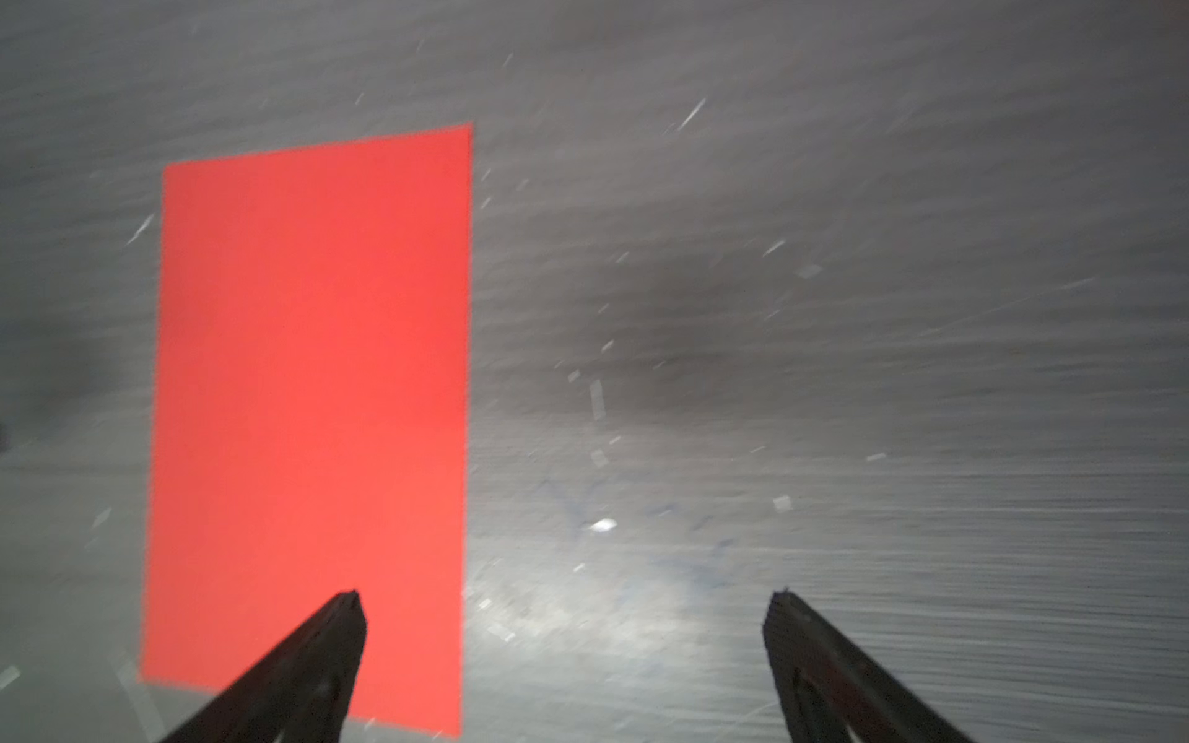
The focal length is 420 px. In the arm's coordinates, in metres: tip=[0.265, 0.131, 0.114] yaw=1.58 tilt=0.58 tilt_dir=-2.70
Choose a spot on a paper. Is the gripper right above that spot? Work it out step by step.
Paper: at (310, 419)
Where the gripper would land: (634, 503)
Gap right in the image ~ -0.180 m
Gap up in the image ~ 0.035 m
Image right, in the arm's axes = (cos(yaw), sin(yaw)) = (cos(1.58), sin(1.58)) = (-0.009, 1.000)
Image up, in the arm's axes = (-sin(yaw), cos(yaw)) = (-1.000, -0.009)
Move = gap right * image right + gap up * image up = -0.180 * (-0.009, 1.000) + 0.035 * (-1.000, -0.009) = (-0.033, -0.180) m
Target = tip + move = (0.265, 0.131) + (-0.033, -0.180) = (0.232, -0.049) m
Distance to move = sqrt((-0.033)**2 + (-0.180)**2) = 0.183 m
Lined up (within 0.02 m)? 0.183 >= 0.02, so no
